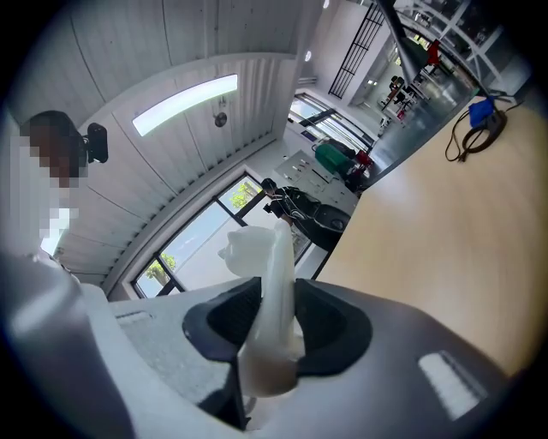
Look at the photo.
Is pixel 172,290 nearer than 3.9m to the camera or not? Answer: Yes
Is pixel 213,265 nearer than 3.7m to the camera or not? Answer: Yes
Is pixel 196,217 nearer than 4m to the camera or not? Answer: Yes
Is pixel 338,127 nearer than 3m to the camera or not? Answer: No
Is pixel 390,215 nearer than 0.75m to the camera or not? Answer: Yes
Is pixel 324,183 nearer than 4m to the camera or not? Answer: Yes
